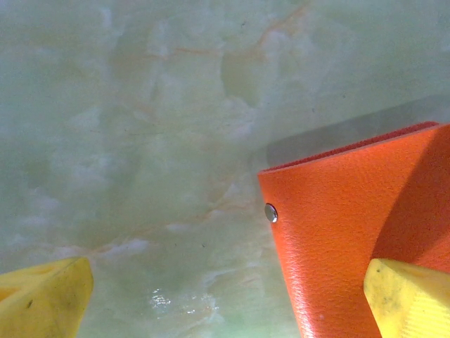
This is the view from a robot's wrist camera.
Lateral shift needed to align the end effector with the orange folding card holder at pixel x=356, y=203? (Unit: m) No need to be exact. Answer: right: 0.04
